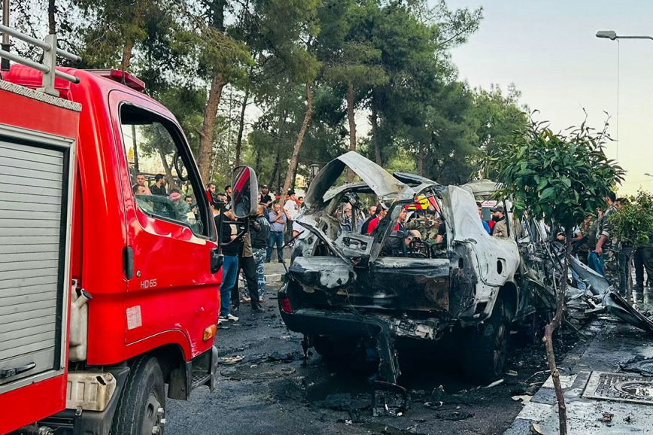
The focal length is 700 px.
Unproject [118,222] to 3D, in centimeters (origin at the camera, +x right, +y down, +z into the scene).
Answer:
(-93, 2, 320)

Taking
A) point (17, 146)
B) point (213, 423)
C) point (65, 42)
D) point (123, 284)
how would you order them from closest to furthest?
point (17, 146)
point (123, 284)
point (213, 423)
point (65, 42)

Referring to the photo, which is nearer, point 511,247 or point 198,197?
point 198,197

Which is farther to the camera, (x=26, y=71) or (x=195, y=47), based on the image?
(x=195, y=47)

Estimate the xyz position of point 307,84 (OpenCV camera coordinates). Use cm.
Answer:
(-65, -466, 2458)

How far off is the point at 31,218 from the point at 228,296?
774 centimetres

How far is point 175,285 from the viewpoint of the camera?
383 centimetres

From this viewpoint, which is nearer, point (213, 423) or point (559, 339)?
point (213, 423)

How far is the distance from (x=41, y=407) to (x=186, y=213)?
1.55 meters

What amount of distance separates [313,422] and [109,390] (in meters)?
2.60

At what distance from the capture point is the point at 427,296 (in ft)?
19.6

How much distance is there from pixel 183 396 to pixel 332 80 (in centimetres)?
2369

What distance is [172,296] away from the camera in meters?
3.85

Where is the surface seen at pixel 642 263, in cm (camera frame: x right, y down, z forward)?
(655, 95, 1401)

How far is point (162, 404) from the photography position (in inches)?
157

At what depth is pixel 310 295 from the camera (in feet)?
20.9

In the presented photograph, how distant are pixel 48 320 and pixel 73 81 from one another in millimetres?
1046

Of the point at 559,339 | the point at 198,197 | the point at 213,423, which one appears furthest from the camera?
the point at 559,339

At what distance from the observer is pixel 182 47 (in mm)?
16144

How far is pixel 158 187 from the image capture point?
390cm

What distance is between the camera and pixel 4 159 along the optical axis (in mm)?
2623

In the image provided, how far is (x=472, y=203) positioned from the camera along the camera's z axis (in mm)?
6646

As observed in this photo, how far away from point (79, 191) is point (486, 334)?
4.18 metres
